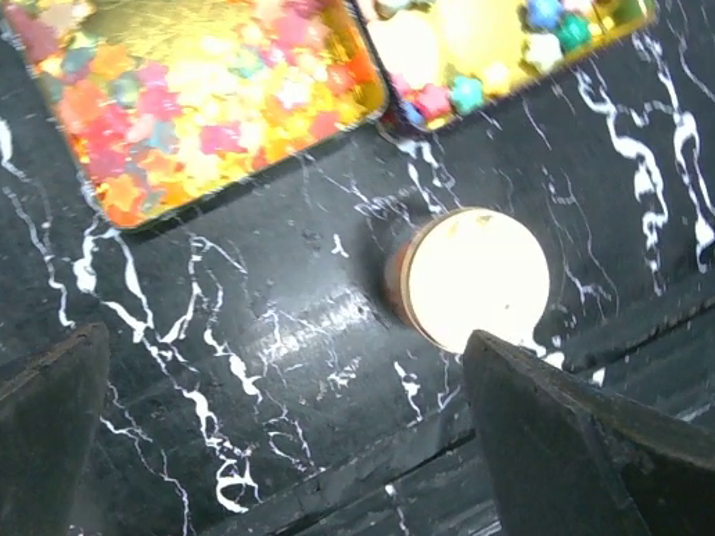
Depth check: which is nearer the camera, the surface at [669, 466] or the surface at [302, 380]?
The surface at [669, 466] sits closer.
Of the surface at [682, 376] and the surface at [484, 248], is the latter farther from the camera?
No.
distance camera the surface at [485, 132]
It's 16.1 inches away.
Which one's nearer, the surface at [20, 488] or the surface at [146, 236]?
It looks like the surface at [20, 488] is nearer.
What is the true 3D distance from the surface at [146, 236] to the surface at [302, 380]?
Roughly 5.4 inches.
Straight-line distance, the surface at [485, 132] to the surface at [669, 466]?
~14.1 inches
